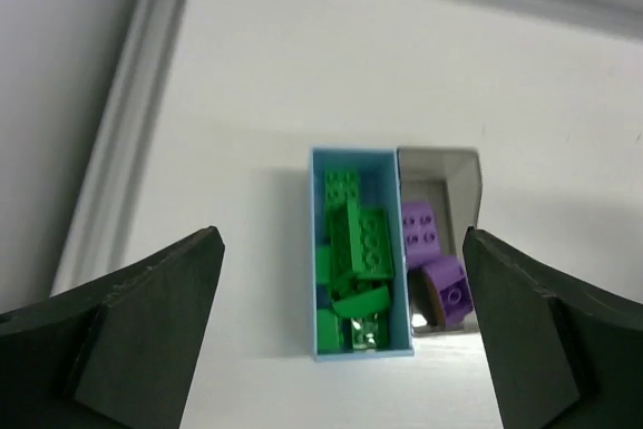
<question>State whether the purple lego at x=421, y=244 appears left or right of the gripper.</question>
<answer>Right, no doubt.</answer>
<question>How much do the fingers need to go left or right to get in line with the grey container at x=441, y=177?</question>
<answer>9 centimetres right.</answer>
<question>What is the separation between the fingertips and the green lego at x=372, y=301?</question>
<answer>About 22 centimetres straight-line.</answer>
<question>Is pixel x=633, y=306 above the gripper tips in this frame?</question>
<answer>No.</answer>
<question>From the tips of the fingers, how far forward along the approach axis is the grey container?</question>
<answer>21 centimetres ahead.</answer>
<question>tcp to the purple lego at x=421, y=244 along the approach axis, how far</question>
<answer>That'd be 13 centimetres.</answer>
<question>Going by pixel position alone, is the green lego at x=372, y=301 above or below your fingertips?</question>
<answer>In the photo, the green lego at x=372, y=301 is below the fingertips.</answer>
